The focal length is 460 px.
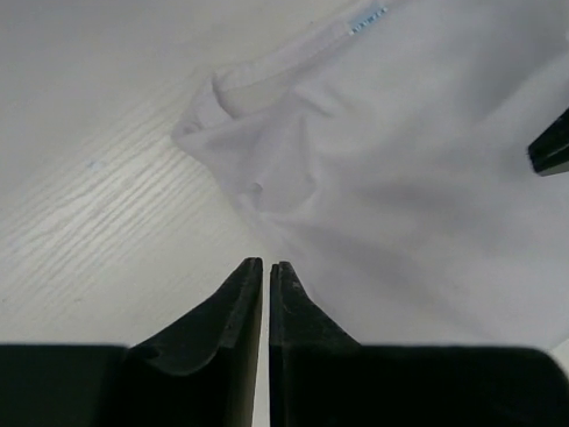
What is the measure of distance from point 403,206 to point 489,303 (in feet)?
0.242

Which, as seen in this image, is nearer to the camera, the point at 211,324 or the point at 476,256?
the point at 211,324

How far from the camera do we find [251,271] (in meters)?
0.128

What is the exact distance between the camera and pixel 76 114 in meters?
0.237

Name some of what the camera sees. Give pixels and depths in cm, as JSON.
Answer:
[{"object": "white t-shirt", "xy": [415, 152], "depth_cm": 24.5}]

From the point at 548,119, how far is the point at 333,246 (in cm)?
14.1

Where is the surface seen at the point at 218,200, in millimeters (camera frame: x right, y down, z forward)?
(-36, -7, 246)

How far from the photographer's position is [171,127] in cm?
24.1

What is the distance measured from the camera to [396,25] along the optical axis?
24.7 cm

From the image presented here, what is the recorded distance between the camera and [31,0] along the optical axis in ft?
0.761

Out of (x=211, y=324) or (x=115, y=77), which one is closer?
(x=211, y=324)

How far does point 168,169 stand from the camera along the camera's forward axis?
0.242 metres

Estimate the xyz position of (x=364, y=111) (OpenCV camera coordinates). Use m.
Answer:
(0.042, -0.054, 0.241)

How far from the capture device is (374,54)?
0.246 metres

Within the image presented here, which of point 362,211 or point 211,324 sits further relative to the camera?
point 362,211

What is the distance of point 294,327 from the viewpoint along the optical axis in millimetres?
88

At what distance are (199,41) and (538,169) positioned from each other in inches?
6.83

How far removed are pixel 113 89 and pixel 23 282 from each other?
113 millimetres
